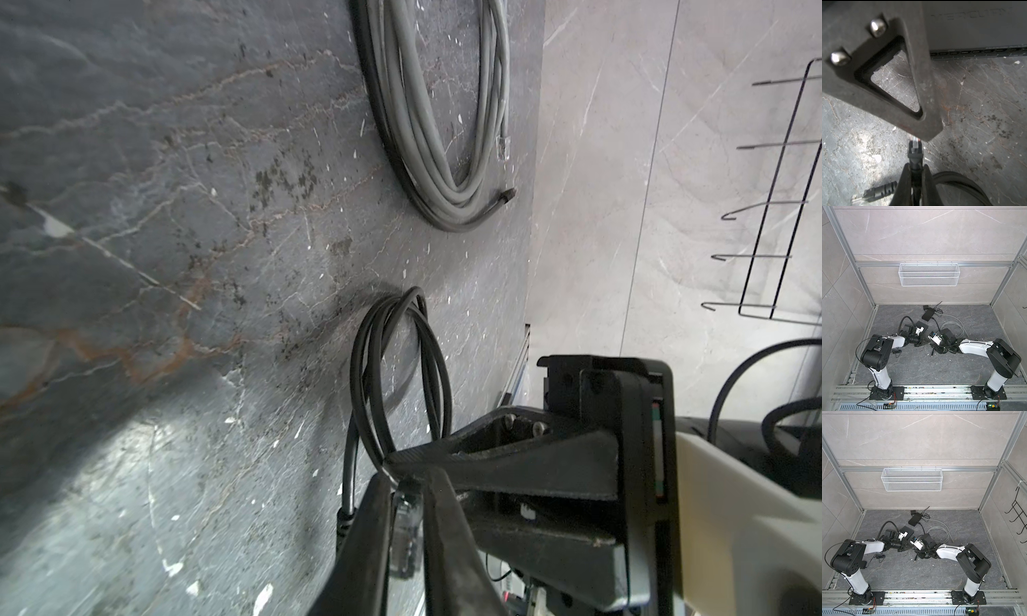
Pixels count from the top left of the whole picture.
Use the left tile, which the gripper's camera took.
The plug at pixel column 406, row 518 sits 16 mm from the gripper's fingertips.
